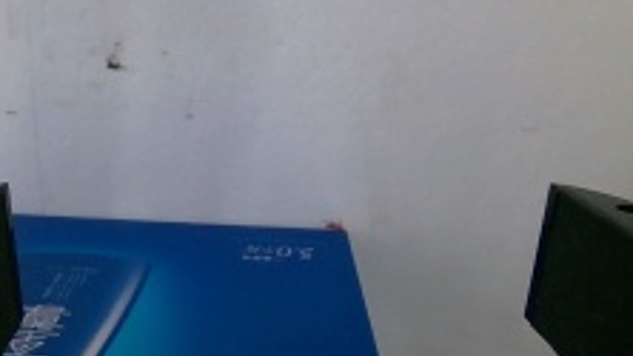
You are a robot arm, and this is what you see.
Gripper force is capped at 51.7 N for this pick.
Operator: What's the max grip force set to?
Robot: 51.7 N
Operator: Give me the depth of the spot at pixel <403, 334>. Write numbers in words.
Robot: three hundred forty-nine millimetres
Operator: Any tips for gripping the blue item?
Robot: Close gently on its edges so the printed cardboard-like surface doesn't dent.
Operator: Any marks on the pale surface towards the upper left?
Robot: a few small dark specks
Operator: Would you say the spot at pixel <565, 257> sits under 160 millimetres away from the camera?
Robot: yes
Operator: Camera-to-box seen at <186, 346> range? Write numbers in words.
Robot: two hundred fifteen millimetres
Operator: what depth is the spot at pixel <246, 166> at
Write numbers in words.
Robot: three hundred eight millimetres
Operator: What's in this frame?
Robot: A blue printed box sits at the lower left against a scuffed whitish surface, with dark gripper fingers at both sides.
